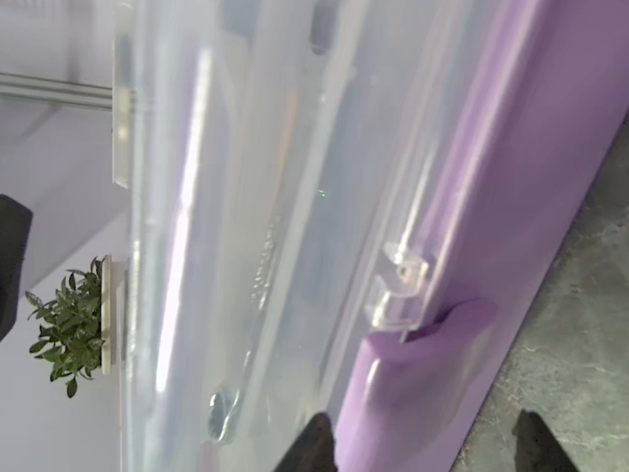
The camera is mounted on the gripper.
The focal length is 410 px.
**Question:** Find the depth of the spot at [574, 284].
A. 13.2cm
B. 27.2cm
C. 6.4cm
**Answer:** A

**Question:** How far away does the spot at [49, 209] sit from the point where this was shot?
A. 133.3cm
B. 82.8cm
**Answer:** B

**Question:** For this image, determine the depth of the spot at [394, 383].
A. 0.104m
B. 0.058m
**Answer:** A

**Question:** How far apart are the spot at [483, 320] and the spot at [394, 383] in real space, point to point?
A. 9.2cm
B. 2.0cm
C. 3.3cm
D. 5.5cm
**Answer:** C

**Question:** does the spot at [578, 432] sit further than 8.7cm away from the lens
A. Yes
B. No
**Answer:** A

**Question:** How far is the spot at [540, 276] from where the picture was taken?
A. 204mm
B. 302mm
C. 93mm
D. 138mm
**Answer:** D

